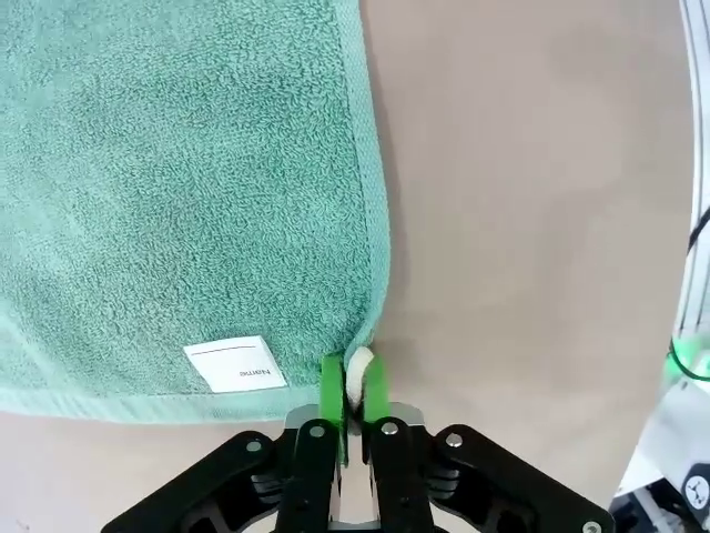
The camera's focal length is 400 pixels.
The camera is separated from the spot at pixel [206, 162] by 12.9 centimeters.
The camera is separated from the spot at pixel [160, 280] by 14.2 centimeters.
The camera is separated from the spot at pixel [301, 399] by 16.2 centimeters.
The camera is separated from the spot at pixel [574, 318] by 15.4 centimeters.
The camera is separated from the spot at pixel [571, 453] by 18.3 centimeters.
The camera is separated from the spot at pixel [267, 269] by 14.3 centimeters.
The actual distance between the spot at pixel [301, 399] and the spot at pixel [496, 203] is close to 10.9 centimeters.
